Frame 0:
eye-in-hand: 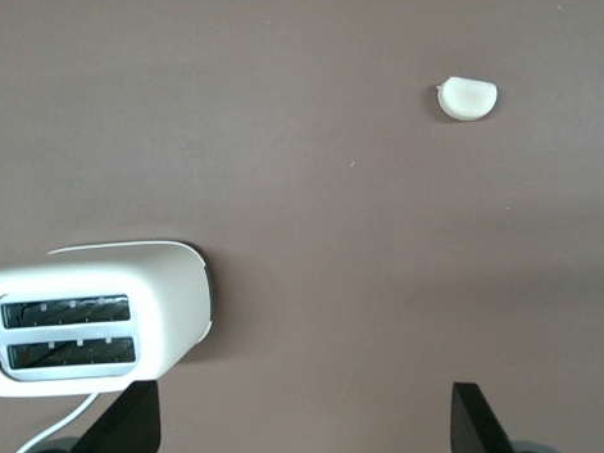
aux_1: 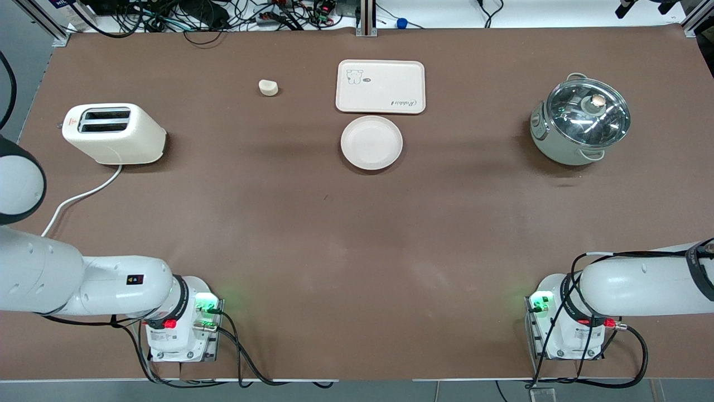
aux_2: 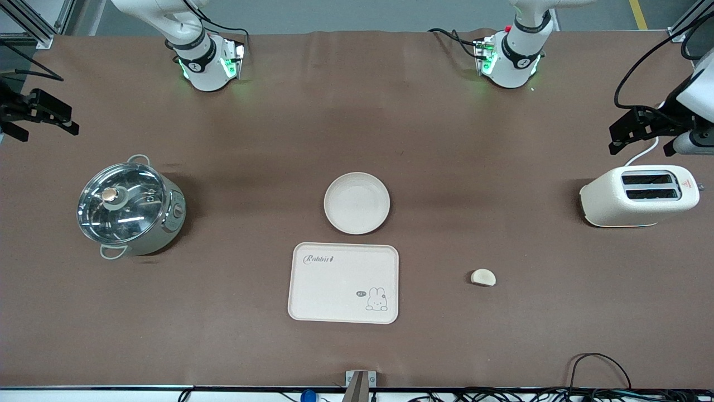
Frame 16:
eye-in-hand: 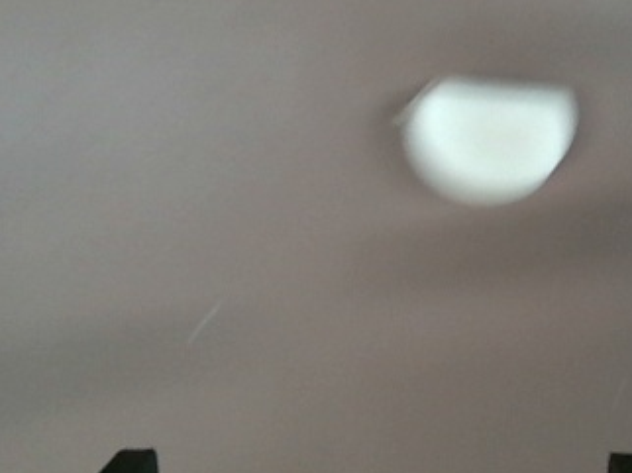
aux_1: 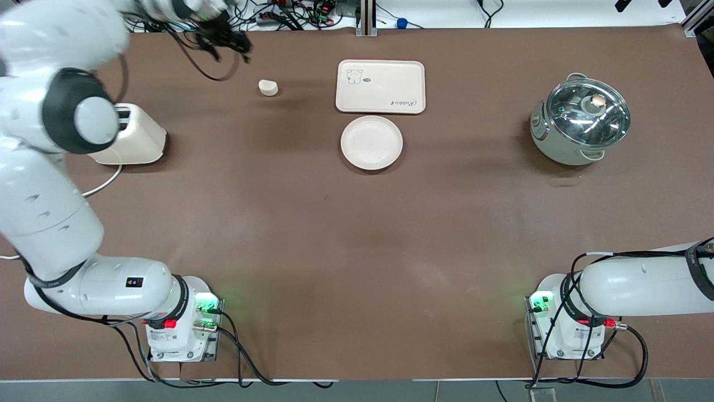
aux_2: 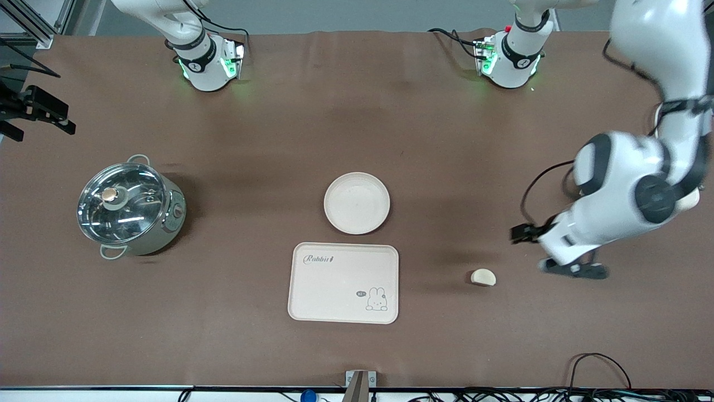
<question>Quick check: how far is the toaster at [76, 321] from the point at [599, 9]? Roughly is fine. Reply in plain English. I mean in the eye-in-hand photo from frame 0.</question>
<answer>They're about 0.69 m apart.</answer>
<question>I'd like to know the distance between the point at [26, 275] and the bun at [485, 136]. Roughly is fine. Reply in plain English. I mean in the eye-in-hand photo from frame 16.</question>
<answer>About 0.21 m, straight-line.</answer>
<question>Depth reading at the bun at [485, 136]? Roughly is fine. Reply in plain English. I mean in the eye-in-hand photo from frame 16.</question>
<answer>Roughly 0.30 m from the viewpoint.</answer>
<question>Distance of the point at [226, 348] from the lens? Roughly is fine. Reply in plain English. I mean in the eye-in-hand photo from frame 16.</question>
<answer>Roughly 0.36 m from the viewpoint.</answer>
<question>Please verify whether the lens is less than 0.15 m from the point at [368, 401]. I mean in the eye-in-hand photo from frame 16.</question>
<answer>no</answer>
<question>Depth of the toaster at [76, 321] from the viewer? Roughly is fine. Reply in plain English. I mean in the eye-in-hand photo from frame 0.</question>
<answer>I'd estimate 0.54 m.</answer>
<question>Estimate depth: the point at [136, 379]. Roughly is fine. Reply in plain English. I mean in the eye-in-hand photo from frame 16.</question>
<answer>Maybe 0.37 m.</answer>
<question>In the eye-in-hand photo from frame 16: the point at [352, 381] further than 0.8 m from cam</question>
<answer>no</answer>
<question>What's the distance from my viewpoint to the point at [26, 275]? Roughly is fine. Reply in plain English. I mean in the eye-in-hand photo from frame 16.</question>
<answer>0.36 m or so.</answer>
